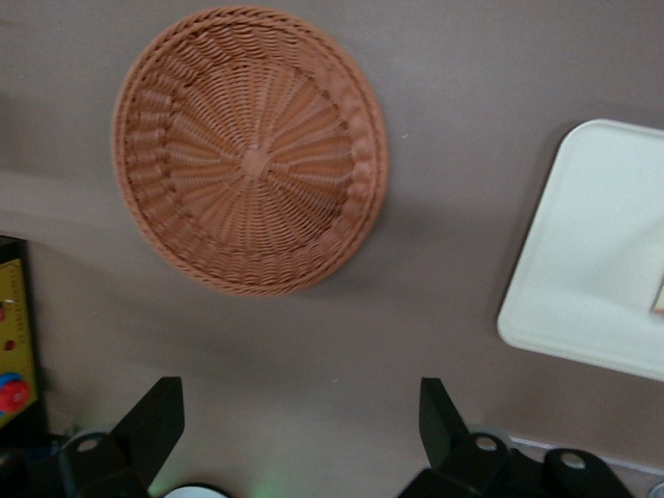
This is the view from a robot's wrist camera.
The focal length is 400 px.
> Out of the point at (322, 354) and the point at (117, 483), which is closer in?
the point at (117, 483)
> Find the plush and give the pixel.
not visible
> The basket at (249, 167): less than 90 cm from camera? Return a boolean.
true
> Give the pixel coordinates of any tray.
(591, 260)
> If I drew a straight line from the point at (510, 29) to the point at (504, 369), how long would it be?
roughly 38.6 cm
